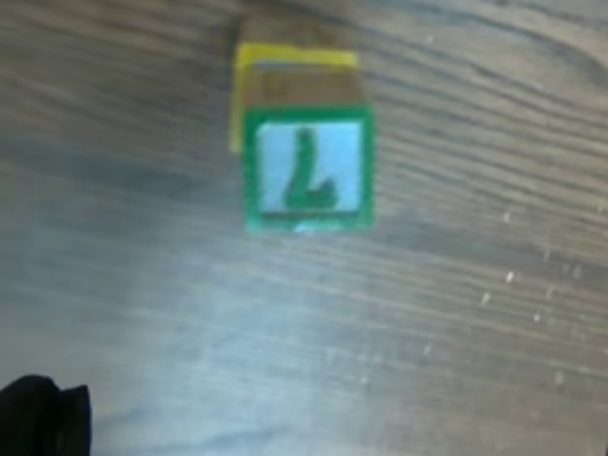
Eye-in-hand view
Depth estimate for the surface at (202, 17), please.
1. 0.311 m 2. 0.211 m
2

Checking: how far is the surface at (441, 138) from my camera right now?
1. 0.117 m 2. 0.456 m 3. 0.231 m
3

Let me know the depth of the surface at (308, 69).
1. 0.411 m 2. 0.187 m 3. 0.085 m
2

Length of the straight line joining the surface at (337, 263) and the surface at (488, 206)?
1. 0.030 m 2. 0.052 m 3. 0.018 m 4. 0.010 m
2

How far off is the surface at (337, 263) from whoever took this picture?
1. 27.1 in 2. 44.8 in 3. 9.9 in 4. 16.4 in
3

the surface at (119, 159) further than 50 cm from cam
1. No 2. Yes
1

